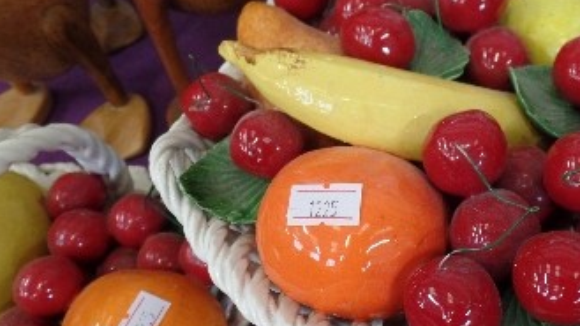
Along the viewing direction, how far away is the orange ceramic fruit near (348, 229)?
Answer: 31.5 centimetres.
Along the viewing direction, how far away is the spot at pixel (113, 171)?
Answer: 46.6 centimetres.
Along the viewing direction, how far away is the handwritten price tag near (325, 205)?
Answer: 31.9 centimetres.
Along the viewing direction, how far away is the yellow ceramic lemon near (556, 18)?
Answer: 40.4 centimetres.
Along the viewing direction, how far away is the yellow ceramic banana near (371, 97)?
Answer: 34.7 centimetres.
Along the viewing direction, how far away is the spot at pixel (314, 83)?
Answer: 34.9 centimetres.
